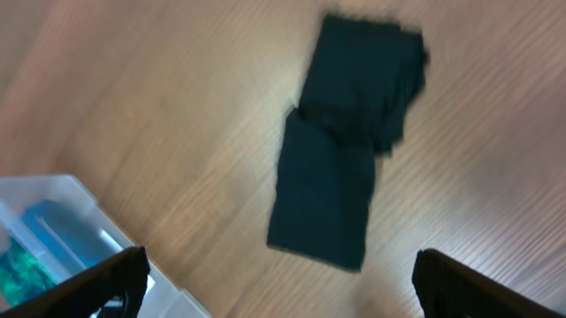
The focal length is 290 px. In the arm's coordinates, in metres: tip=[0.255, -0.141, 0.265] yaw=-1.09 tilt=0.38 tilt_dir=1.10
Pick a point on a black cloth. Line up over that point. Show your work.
Black cloth: at (364, 82)
Going straight down, the gripper lands at: (330, 161)
Offset right in the picture ≈ 0.037 m
Offset up in the picture ≈ 0.092 m
Picture right, in the arm's axes = (cos(yaw), sin(yaw)) = (cos(-1.09), sin(-1.09)) = (0.462, -0.887)
Picture up, in the arm's axes = (-sin(yaw), cos(yaw)) = (0.887, 0.462)
Move = offset right × picture right + offset up × picture up = 0.037 × (0.462, -0.887) + 0.092 × (0.887, 0.462) = (0.099, 0.010) m
Goal = tip + move = (0.255, -0.141) + (0.099, 0.010) = (0.354, -0.131) m
Length of the move = √(0.099² + 0.010²) = 0.100 m
Lined up to begin with (within 0.02 m)? 0.100 ≥ 0.02, so no
